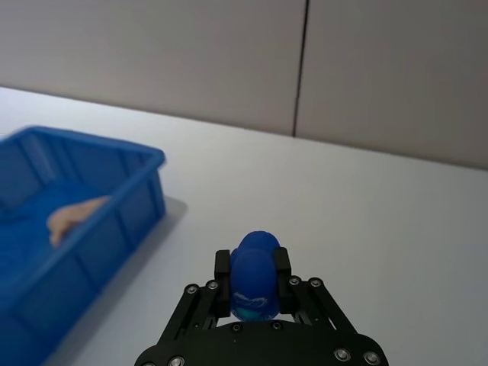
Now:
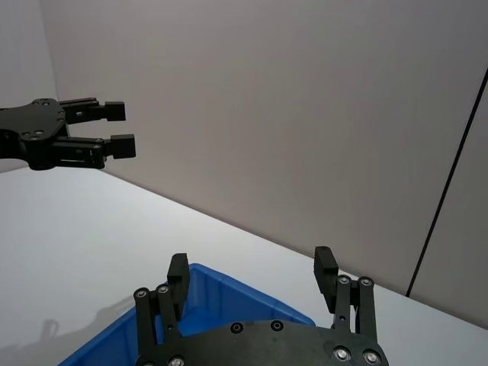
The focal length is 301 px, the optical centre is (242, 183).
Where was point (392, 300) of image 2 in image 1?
[276, 142]
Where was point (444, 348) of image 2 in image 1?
[318, 169]
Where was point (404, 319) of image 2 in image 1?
[285, 154]
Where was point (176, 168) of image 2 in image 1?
[30, 50]
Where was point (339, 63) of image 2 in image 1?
out of view
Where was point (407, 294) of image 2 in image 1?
[293, 135]
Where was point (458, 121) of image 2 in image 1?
out of view
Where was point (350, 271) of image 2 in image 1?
[238, 126]
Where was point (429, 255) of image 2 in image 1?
[305, 85]
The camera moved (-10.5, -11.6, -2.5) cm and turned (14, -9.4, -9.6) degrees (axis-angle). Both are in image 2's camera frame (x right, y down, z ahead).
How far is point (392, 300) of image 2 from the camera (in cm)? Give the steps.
In image 1: (276, 142)
Lens distortion: small
With the camera's turn undone = (276, 142) rotated by (-14, 9.4, 9.6) degrees = (328, 226)
Parallax in y = 226 - 300 = -74 px
Pixels from centre = 226 - 183 = 43 px
Depth = (focal length × move down - pixels from centre × move ahead) / parallax = (301 × (-11.6) - 43 × (-2.5)) / (-74) = (-3491.6 - (-107.5)) / (-74) = -3384.1 / (-74) = 45.7 cm
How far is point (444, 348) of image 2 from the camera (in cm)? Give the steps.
In image 1: (318, 169)
Lens distortion: small
With the camera's turn undone = (318, 169) rotated by (-14, 9.4, 9.6) degrees = (371, 263)
Parallax in y = 263 - 348 = -85 px
Pixels from centre = 263 - 183 = 80 px
Depth = (focal length × move down - pixels from centre × move ahead) / parallax = (301 × (-11.6) - 80 × (-2.5)) / (-85) = (-3491.6 - (-200)) / (-85) = -3291.6 / (-85) = 38.7 cm
